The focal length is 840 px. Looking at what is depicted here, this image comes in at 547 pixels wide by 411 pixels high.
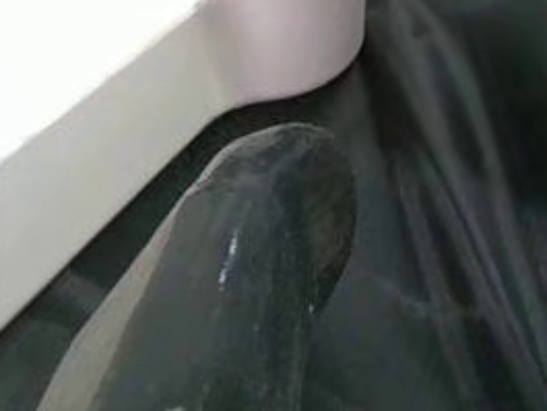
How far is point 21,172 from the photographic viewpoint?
132 millimetres

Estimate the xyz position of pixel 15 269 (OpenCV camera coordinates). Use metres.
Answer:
(-0.039, 0.009, 0.139)

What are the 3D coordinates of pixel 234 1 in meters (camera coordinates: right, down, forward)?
(-0.008, -0.041, 0.167)

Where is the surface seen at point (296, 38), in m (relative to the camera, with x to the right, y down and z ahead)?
(0.005, -0.035, 0.177)

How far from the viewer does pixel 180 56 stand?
0.161 metres

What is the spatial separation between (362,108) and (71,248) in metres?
0.071

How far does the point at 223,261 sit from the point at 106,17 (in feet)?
0.328

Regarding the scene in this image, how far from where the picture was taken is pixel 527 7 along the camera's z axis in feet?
0.716

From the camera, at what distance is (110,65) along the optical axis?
0.144m

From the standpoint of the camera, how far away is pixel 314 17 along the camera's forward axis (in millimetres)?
176

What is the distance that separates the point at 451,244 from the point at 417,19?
0.263 feet

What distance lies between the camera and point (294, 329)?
7.5 centimetres

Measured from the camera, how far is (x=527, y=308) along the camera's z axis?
0.474 ft

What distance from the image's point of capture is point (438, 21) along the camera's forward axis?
0.211 m

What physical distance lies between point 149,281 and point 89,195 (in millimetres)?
81

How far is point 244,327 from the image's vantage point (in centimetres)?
6.4
